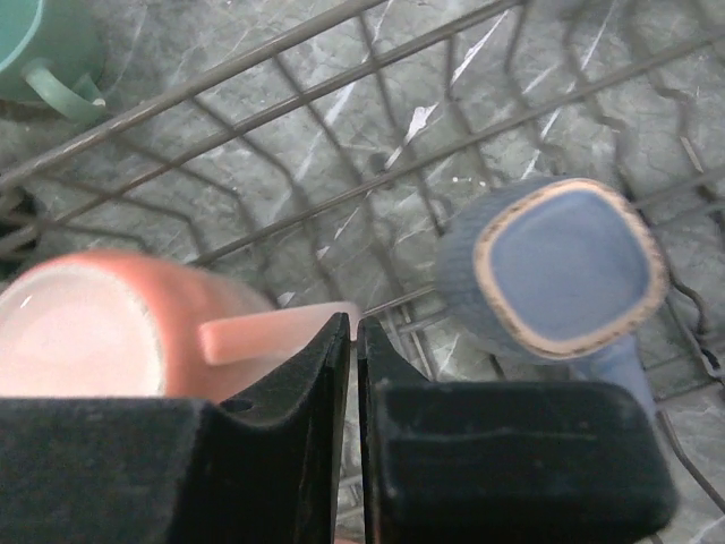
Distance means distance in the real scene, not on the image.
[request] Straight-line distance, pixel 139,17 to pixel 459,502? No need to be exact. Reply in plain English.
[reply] The segment joining pixel 139,17 and pixel 459,502 has a length of 30 cm.
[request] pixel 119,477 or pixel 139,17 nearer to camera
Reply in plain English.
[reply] Comparing pixel 119,477 with pixel 139,17, the nearer to the camera is pixel 119,477.
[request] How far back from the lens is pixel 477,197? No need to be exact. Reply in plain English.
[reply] From the look of it, pixel 477,197 is 21 cm from the camera.
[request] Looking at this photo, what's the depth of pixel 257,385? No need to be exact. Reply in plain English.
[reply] The depth of pixel 257,385 is 8 cm.
